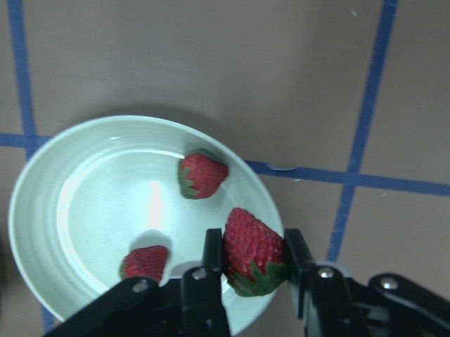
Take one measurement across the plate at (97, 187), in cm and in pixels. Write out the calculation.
Physical span ≈ 17.5 cm
Edges: (11, 246), (238, 156)
Span in pixels = √((238 - 11)² + (246 - 156)²) = 244 px
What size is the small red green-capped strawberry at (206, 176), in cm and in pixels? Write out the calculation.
Physical span ≈ 3.4 cm
Edges: (178, 176), (227, 176)
Span in pixels = 227 - 178 = 49 px
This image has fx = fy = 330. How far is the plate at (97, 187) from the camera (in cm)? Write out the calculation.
Depth = focal length · physical span / span in pixels = 330 · 17.5 / 244 = 23.7 cm
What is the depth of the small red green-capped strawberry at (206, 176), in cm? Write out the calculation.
Depth = focal length · physical span / span in pixels = 330 · 3.4 / 49 = 22.9 cm
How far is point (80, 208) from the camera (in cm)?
24.9
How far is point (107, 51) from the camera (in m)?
0.22
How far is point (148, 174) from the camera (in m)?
0.24
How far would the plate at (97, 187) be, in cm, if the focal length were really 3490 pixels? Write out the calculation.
Depth = focal length · physical span / span in pixels = 3490 · 17.5 / 244 = 250.3 cm
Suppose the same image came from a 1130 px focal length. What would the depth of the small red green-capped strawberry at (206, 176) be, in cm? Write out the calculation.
Depth = focal length · physical span / span in pixels = 1130 · 3.4 / 49 = 78.4 cm
